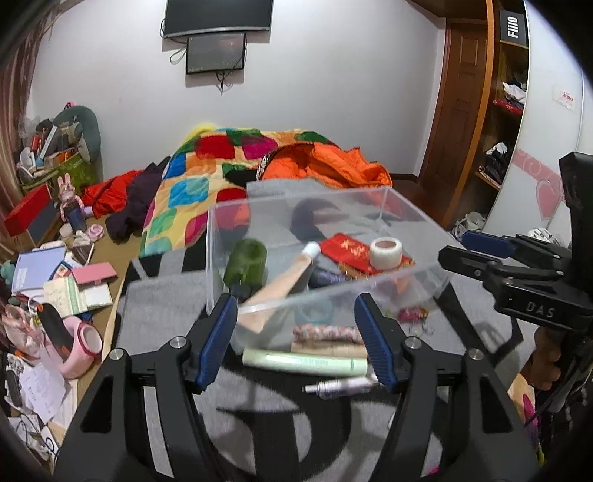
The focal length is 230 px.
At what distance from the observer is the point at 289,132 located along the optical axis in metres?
0.99

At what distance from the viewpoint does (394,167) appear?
2227mm

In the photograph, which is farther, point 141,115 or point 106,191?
point 141,115

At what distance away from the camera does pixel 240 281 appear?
22.0 cm

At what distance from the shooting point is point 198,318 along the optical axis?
21.1 cm

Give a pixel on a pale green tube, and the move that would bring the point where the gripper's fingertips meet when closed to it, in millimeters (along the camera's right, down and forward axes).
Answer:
[304, 362], offset (6, 67, 39)

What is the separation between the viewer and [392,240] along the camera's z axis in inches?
10.06

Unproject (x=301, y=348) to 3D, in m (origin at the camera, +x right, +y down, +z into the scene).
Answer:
(0.004, 0.095, 0.182)

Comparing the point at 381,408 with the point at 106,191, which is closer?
the point at 381,408

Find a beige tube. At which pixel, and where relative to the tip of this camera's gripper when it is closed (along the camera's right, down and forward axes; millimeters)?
(285, 278), offset (-12, 7, 109)

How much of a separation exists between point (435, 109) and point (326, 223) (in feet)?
7.84

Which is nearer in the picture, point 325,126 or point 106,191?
point 106,191

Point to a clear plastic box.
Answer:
[370, 207]

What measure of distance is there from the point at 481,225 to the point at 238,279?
67.22 inches

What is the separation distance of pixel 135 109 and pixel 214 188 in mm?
1306

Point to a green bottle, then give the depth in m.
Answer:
(246, 263), 0.235 m

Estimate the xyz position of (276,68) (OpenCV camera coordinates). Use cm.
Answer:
(-15.1, -124.4, 131.4)

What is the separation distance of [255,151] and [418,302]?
768 millimetres

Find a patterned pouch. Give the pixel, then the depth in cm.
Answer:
[326, 333], 17.3 cm

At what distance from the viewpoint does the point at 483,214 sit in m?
1.33

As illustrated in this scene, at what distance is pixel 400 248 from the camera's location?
9.55 inches

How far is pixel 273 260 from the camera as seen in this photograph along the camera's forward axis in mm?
295

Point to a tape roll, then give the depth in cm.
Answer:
[385, 252], 23.9 cm
